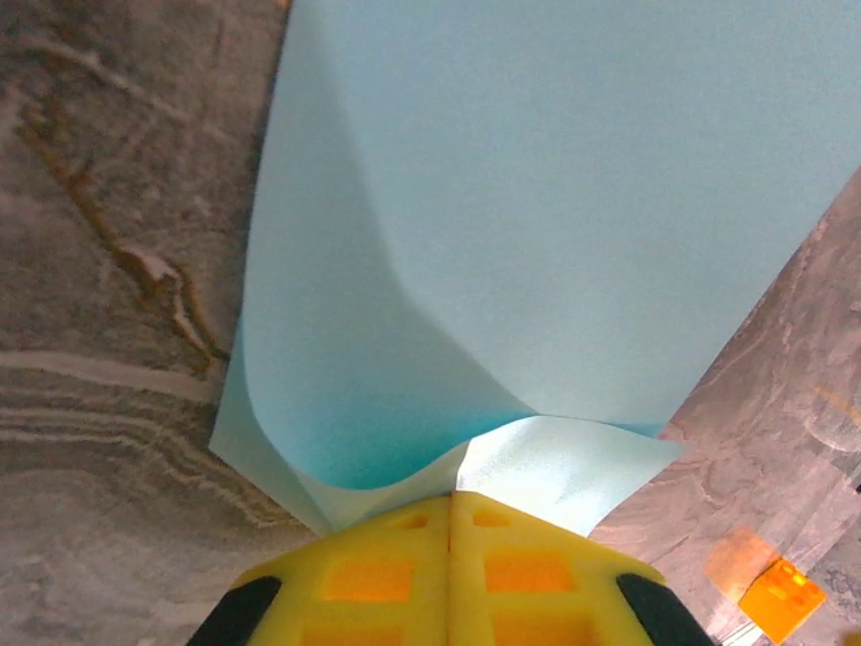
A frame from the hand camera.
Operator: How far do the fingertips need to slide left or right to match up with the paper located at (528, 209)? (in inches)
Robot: right: 0.4 inches
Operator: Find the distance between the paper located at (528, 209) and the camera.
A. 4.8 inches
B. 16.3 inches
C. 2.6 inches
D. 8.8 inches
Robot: C
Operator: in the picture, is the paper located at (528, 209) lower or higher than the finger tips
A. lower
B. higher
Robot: B
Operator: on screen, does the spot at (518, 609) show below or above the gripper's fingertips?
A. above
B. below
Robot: B
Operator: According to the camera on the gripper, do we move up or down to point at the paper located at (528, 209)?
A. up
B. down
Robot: A
